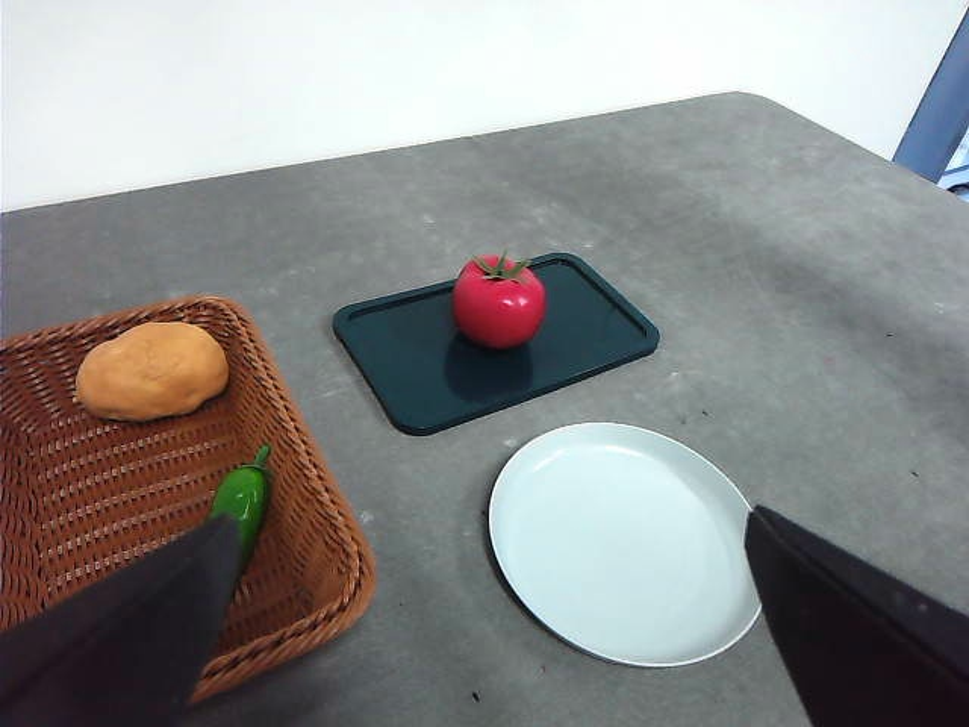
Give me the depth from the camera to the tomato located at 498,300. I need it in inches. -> It's about 21.9 in away.
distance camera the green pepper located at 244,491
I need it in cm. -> The camera is 41.9 cm from the green pepper located at 244,491.
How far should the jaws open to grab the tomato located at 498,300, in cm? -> Something like 7.9 cm.
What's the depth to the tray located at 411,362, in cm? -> Somewhere near 57.6 cm.
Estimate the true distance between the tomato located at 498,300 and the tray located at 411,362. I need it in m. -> Roughly 0.092 m.
